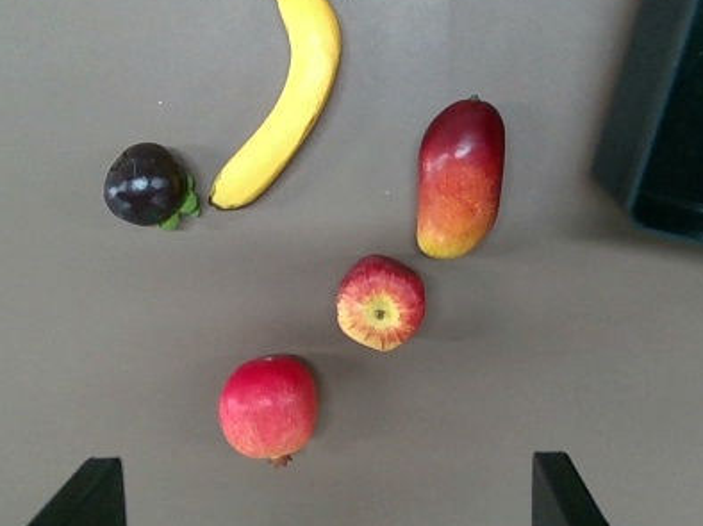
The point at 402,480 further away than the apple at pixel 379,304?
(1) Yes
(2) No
(1)
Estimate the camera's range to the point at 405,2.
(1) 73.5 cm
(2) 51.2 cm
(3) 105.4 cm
(2)
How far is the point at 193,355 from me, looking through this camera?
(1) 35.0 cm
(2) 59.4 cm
(2)
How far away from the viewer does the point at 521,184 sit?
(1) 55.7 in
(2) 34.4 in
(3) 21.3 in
(3)
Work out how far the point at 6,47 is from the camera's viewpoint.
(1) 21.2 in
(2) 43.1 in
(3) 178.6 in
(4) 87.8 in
(1)
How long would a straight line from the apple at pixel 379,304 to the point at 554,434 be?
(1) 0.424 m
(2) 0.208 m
(2)
